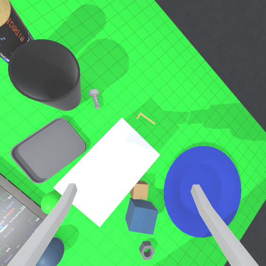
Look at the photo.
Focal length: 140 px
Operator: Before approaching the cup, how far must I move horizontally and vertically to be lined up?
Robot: 14.6 cm left / 7.2 cm up
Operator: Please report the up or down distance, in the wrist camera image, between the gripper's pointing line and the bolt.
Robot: 2.6 cm up
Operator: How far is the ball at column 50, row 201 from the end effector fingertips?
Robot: About 17.7 cm
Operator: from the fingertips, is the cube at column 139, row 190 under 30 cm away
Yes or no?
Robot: Yes
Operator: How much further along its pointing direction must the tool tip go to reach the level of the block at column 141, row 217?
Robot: About 5.5 cm
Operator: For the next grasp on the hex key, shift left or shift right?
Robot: Right
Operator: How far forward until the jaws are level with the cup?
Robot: About 16.6 cm
